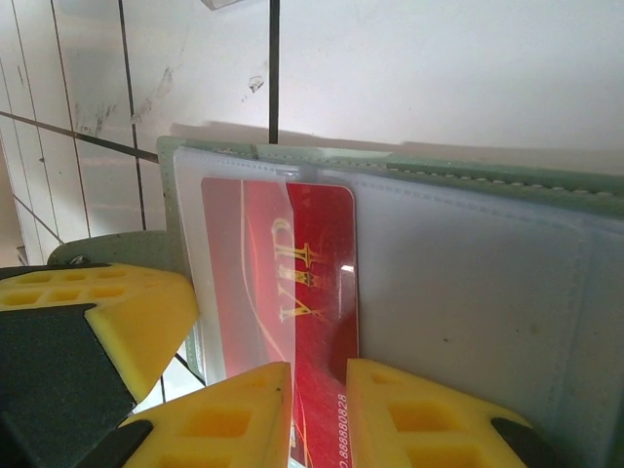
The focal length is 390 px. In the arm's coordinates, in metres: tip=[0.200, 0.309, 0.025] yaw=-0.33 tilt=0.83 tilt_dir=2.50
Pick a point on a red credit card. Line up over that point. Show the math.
Red credit card: pixel (280, 238)
Where the gripper would land: (330, 374)
Error right in the image ~ -0.015 m
Error up in the image ~ 0.032 m
Image right, in the arm's axes = (cos(yaw), sin(yaw)) = (cos(-0.33), sin(-0.33)) = (0.946, -0.324)
Image up, in the arm's axes = (-sin(yaw), cos(yaw)) = (0.324, 0.946)
Move = error right * image right + error up * image up = -0.015 * (0.946, -0.324) + 0.032 * (0.324, 0.946) = (-0.004, 0.035) m
Goal = tip + move = (0.200, 0.309) + (-0.004, 0.035) = (0.196, 0.344) m
Distance to move = sqrt((-0.004)**2 + 0.035**2) = 0.035 m
Lined up before the move (within 0.02 m)? 0.035 >= 0.02, so no
